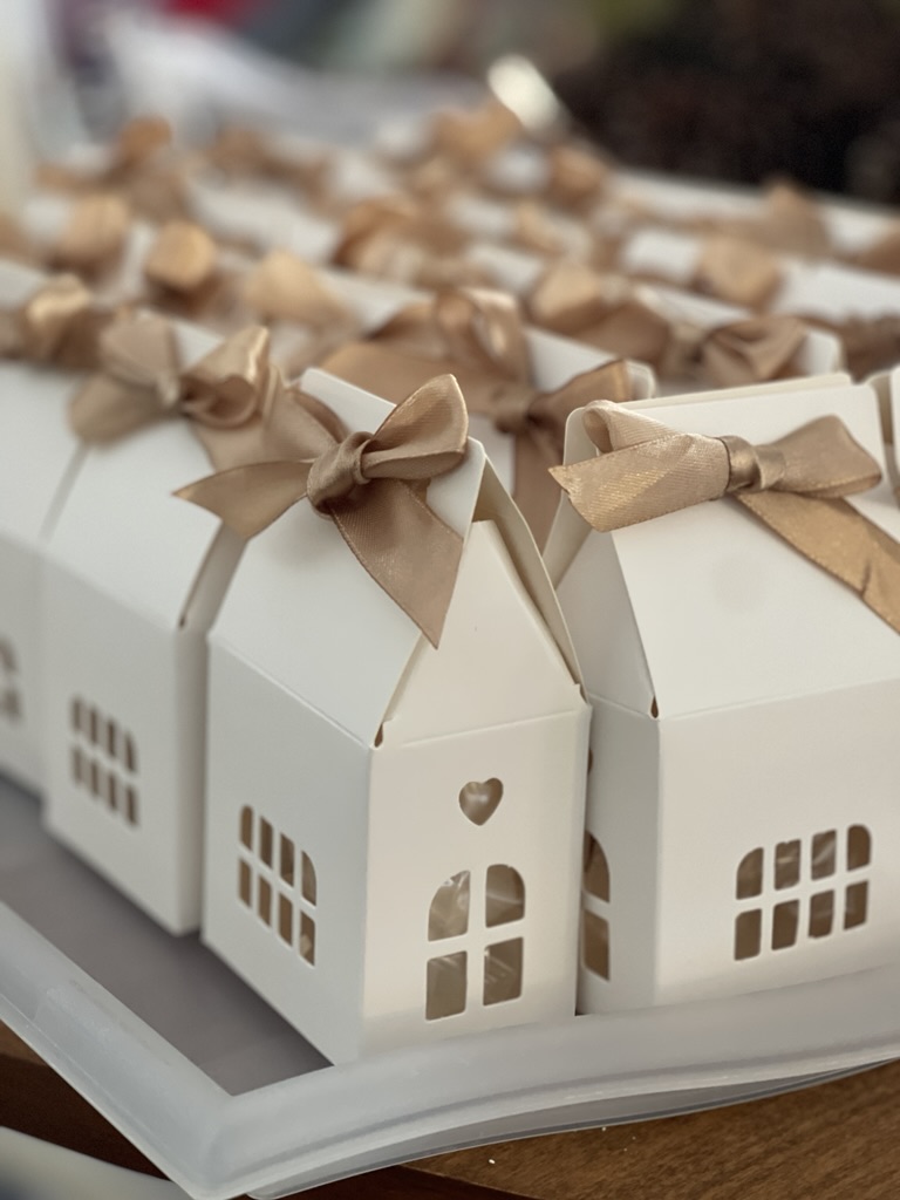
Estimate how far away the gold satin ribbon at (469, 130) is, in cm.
143.2
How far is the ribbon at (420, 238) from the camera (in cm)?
96.8
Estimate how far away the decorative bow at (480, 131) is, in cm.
143.2
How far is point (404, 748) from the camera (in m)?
0.624
